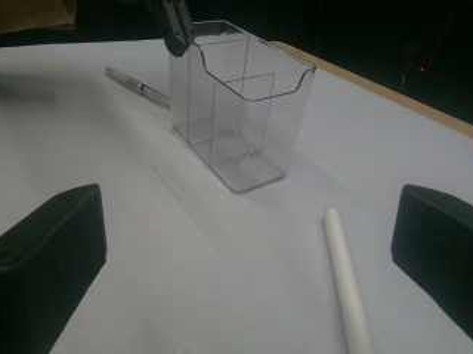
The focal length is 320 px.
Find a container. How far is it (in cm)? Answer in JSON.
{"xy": [241, 83], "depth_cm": 27.5}
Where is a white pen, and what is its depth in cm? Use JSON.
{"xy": [154, 96], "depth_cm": 39.6}
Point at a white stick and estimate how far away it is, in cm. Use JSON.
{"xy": [358, 335], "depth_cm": 17.2}
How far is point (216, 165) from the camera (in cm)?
27.8
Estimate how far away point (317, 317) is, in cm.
18.6
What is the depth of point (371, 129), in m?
0.388
